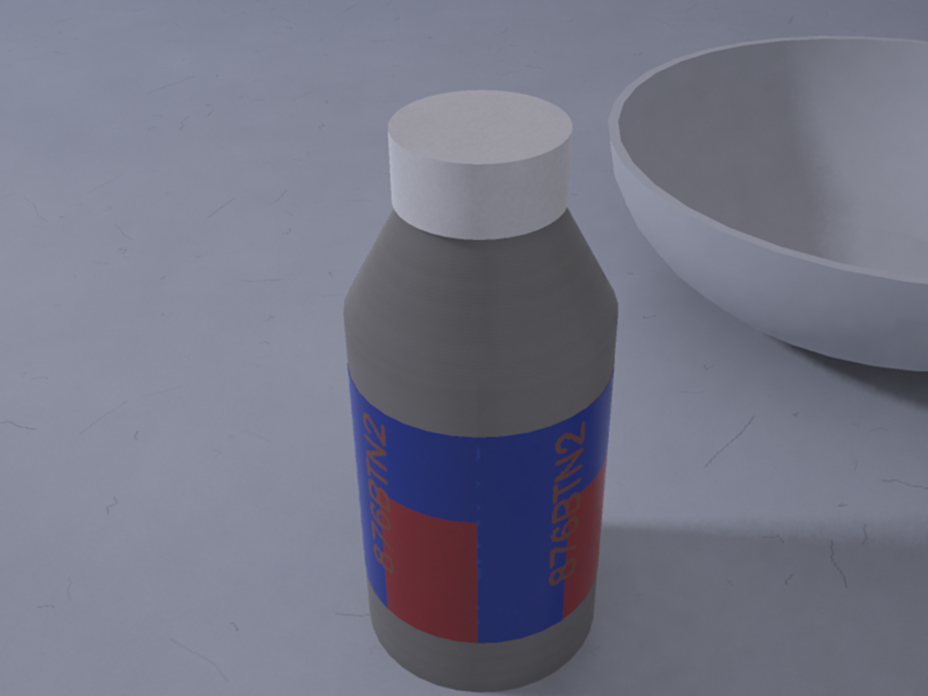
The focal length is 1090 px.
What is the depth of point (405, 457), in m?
0.19
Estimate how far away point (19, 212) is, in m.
0.40
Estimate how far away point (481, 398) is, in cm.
17.9
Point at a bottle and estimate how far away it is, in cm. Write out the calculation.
Location: (480, 395)
Opposite edges: (349, 382), (611, 400)
Size in the image = √((611 - 349)² + (400 - 382)²) = 263 px
Real size ≈ 4.7 cm
Distance = focal length × real size / size in the image = 1090 × 4.7 / 263 = 19.5 cm
